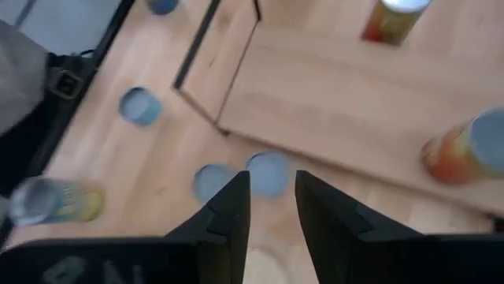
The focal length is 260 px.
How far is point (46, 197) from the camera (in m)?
0.350
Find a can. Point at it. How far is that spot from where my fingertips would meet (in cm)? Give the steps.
Where the fingertips would meet: at (276, 185), depth ≈ 10.9 cm
Can: at (462, 155), depth ≈ 25.0 cm
Ahead = object depth - fingertip depth = 25.0 - 10.9 = 14.1 cm
Right of the fingertips ≈ 19.7 cm
Down from the fingertips ≈ -0.6 cm
Straight-line distance = sqrt(ahead^2 + right^2 + down^2) = sqrt(14.1^2 + 19.7^2 + (-0.6)^2) = 24.2 cm
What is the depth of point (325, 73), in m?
0.387
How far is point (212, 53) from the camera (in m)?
0.482
